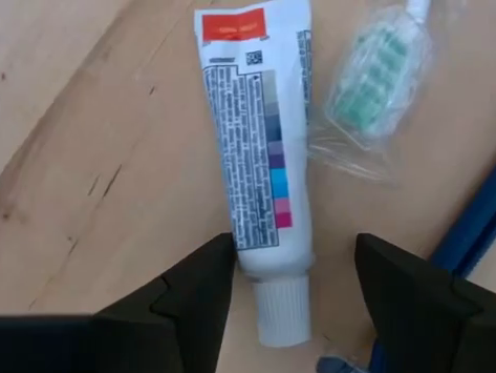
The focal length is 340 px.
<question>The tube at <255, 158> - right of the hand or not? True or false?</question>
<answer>false</answer>
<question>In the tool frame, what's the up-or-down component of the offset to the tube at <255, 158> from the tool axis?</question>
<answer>up by 3.2 cm</answer>
